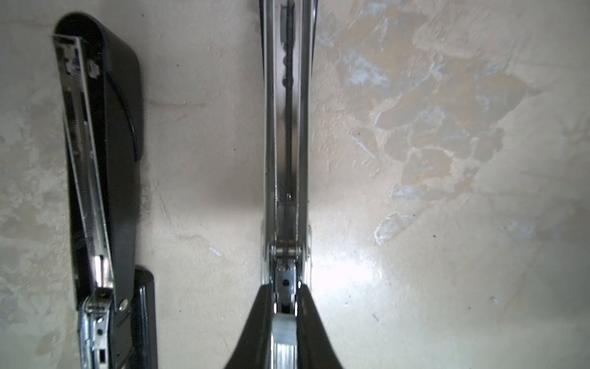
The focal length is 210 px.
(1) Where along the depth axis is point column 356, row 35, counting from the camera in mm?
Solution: 115
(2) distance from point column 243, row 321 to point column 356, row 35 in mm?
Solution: 186
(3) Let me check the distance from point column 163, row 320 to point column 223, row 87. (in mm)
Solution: 159
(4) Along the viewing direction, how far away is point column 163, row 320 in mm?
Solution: 150
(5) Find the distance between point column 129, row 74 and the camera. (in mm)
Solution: 113
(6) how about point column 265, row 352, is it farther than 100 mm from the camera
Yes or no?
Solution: No.
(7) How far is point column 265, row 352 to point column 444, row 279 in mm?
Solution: 135
